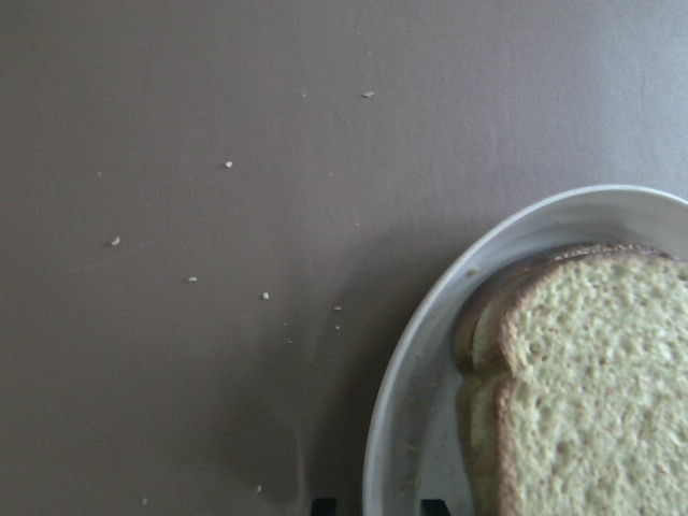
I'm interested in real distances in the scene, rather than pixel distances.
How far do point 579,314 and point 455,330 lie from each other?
0.040 m

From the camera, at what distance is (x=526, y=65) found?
0.649ft

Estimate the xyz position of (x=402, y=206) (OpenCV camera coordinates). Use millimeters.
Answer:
(21, -19, 179)

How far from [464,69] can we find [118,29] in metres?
0.120

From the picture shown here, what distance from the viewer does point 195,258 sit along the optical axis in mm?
156

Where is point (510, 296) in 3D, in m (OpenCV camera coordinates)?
(0.050, 0.011, 0.152)

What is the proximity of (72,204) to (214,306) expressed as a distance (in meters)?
0.051

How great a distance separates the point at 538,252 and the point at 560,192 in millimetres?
32

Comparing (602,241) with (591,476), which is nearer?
(591,476)

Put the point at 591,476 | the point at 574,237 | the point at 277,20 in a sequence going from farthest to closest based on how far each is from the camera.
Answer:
1. the point at 574,237
2. the point at 277,20
3. the point at 591,476

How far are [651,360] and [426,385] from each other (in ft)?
0.233

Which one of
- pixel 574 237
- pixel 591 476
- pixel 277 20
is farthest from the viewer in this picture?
pixel 574 237

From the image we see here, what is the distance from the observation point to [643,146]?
21.6cm

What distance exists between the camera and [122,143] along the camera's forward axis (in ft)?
0.494

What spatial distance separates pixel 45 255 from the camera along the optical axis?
143 mm

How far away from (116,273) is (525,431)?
0.128 metres

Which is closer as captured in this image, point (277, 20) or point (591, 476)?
point (591, 476)

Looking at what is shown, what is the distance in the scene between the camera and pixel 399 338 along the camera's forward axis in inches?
6.94

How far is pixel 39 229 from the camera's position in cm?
14.3

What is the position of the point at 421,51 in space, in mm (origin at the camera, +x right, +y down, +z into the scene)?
(28, -77, 183)

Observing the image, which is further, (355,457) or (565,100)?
(565,100)

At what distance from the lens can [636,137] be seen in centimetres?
21.5

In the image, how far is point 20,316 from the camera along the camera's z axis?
0.462 feet
